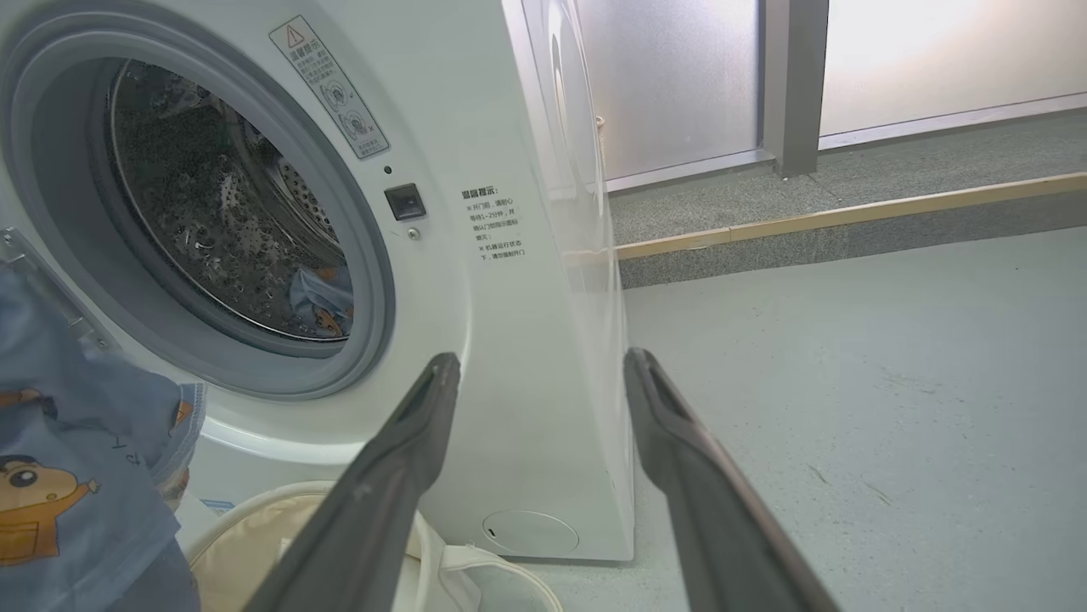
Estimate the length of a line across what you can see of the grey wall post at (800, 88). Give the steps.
Real size ~ 13.9 cm
Endpoints: (763, 88), (822, 88)
Size in the image = 822 - 763 = 59 px
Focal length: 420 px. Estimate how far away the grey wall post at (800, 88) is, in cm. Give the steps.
Depth = focal length * real size / size in the image = 420 * 13.9 / 59 = 98.9 cm
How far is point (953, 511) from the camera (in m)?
0.47
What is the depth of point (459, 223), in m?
0.26
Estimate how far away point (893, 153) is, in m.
1.02
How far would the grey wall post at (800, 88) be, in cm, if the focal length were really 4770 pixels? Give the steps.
Depth = focal length * real size / size in the image = 4770 * 13.9 / 59 = 1123.8 cm
